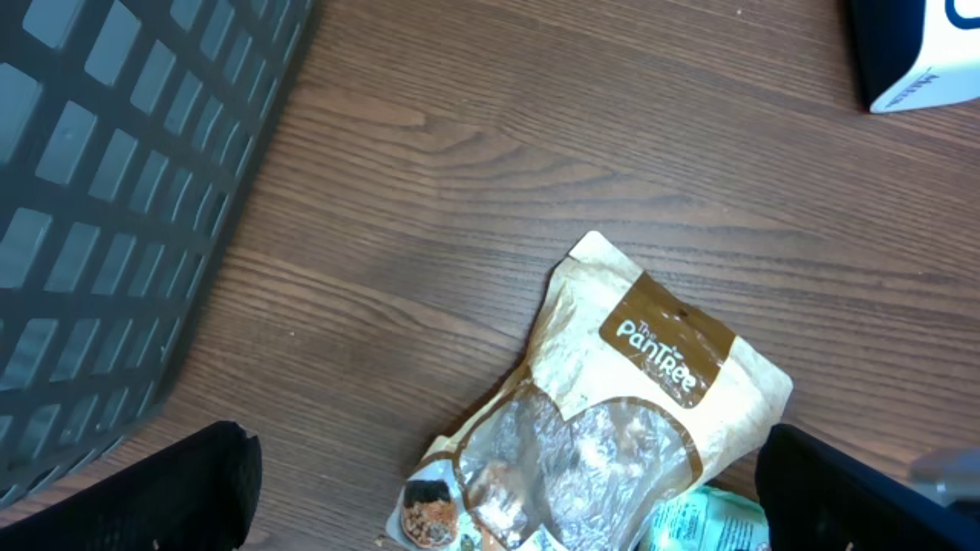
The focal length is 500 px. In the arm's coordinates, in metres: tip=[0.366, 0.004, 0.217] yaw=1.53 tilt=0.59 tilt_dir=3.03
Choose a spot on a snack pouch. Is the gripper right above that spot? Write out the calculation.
Snack pouch: pixel (640, 398)
Going straight down, the gripper lands at: (473, 375)
Gap right in the picture ~ 0.096 m
Gap up in the picture ~ -0.010 m
Picture right, in the arm's axes = (cos(yaw), sin(yaw)) = (cos(1.53), sin(1.53)) = (0.041, 0.999)
Picture up, in the arm's axes = (-sin(yaw), cos(yaw)) = (-0.999, 0.041)
Move = gap right * picture right + gap up * picture up = 0.096 * (0.041, 0.999) + (-0.010) * (-0.999, 0.041) = (0.014, 0.095) m
Target = tip + move = (0.366, 0.004) + (0.014, 0.095) = (0.380, 0.099) m
Length of the move = sqrt(0.014**2 + 0.095**2) = 0.096 m
Lined up (within 0.02 m)? 0.096 >= 0.02, so no
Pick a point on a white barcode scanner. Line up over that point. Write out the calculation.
White barcode scanner: pixel (916, 35)
Going straight down, the gripper lands at: (473, 375)
Gap right in the picture ~ 0.262 m
Gap up in the picture ~ 0.205 m
Picture right, in the arm's axes = (cos(yaw), sin(yaw)) = (cos(1.53), sin(1.53)) = (0.041, 0.999)
Picture up, in the arm's axes = (-sin(yaw), cos(yaw)) = (-0.999, 0.041)
Move = gap right * picture right + gap up * picture up = 0.262 * (0.041, 0.999) + 0.205 * (-0.999, 0.041) = (-0.194, 0.270) m
Target = tip + move = (0.366, 0.004) + (-0.194, 0.270) = (0.172, 0.274) m
Length of the move = sqrt((-0.194)**2 + 0.270**2) = 0.332 m
Lined up already (within 0.02 m)? 0.332 >= 0.02, so no
